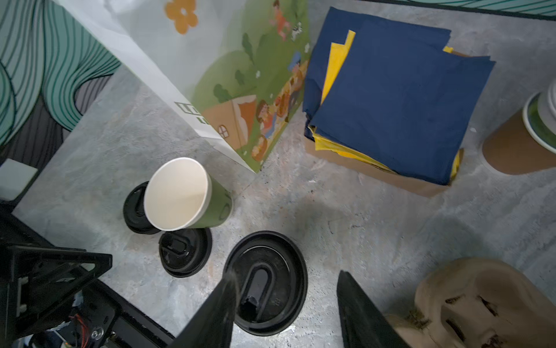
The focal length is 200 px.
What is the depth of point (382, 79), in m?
0.313
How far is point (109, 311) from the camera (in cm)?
30.9
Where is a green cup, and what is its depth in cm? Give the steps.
Position in the image: (186, 199)
Edges: (183, 157), (190, 227)
Span in pixels = √((190 − 183)² + (227 − 157)²) = 70 px
Actual span ≈ 8.7 cm
Distance from the camera = focal length × actual span / span in pixels = 200 × 8.7 / 70 = 24.9 cm
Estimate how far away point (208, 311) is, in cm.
6.6
